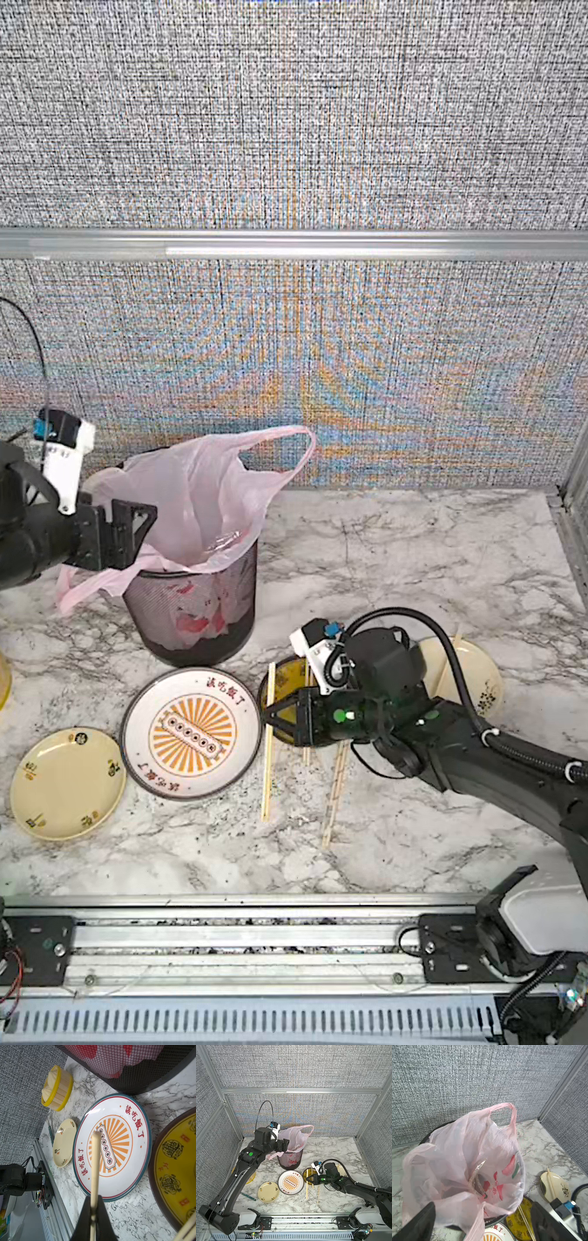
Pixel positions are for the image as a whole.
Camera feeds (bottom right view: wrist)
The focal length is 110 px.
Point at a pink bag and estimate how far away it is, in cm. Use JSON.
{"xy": [456, 1150], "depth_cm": 29.6}
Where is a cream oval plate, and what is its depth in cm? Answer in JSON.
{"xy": [561, 1180], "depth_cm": 54.0}
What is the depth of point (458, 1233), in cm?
36.5
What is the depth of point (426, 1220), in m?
0.08
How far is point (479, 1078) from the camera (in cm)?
47.0
